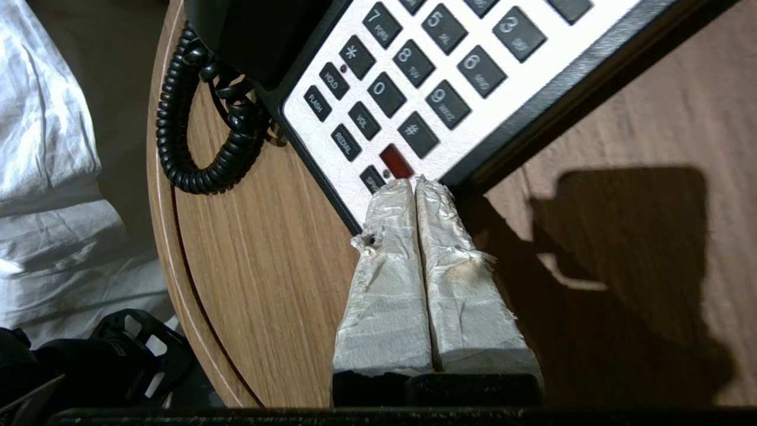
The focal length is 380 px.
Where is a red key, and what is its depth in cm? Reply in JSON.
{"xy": [395, 161], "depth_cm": 14.6}
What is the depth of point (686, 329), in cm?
13.8
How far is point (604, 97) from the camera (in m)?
0.14
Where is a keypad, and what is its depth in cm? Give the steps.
Location: (414, 71)
Endpoints: (401, 48), (426, 78)
Apparent size = √((426 − 401)² + (78 − 48)²) = 39 px
Actual size ≈ 1.5 cm
Depth = focal length × actual size ÷ apparent size = 380 × 1.5 ÷ 39 = 14.6 cm
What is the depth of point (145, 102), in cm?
44.9
